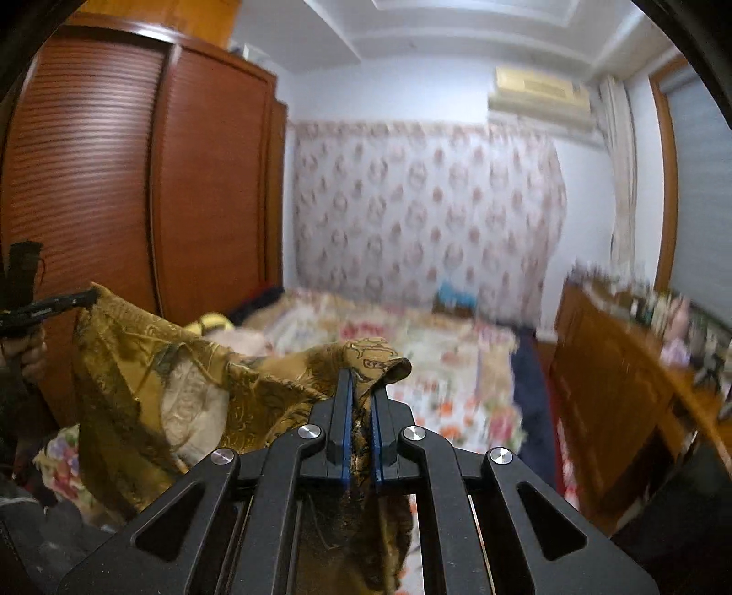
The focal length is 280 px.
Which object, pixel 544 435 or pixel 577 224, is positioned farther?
pixel 577 224

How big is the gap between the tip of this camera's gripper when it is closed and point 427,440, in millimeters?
57

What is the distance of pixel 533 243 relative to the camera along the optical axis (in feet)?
6.001

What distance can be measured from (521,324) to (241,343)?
213.5 centimetres

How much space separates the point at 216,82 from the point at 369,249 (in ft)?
5.723

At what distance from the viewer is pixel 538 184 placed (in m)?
1.687

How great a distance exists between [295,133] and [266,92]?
1080mm

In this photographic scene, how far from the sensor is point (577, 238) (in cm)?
169.8

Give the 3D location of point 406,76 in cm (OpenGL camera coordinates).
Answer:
(39.9, 190.6, -176.9)

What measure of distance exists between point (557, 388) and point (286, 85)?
11.394ft

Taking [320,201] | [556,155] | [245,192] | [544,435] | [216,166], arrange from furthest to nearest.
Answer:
[320,201] > [556,155] > [245,192] > [216,166] > [544,435]

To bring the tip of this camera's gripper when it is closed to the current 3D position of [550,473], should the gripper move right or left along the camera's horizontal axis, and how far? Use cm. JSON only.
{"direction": "right", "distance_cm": 54.7}

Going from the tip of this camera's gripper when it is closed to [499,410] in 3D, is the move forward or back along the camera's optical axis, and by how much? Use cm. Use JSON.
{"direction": "forward", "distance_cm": 72.3}

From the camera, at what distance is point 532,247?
1841mm

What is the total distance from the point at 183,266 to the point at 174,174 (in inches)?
15.68

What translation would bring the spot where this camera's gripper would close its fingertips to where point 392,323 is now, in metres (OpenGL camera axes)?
(0.185, -0.071, -1.396)

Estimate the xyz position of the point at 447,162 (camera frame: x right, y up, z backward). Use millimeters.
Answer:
(691, 1098, -1915)

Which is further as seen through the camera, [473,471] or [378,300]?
[378,300]

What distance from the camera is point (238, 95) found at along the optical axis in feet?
3.408

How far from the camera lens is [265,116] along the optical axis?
4.160 ft

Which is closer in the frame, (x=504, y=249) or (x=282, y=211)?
(x=504, y=249)

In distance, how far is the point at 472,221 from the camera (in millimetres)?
1994

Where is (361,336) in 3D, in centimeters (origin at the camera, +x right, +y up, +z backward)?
(1.6, -15.9, -139.8)

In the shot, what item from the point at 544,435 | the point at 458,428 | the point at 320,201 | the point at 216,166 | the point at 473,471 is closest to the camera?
the point at 473,471

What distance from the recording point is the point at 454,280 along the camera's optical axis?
218.0 cm

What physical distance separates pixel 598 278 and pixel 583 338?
40.9 centimetres

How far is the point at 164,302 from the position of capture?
38.04 inches
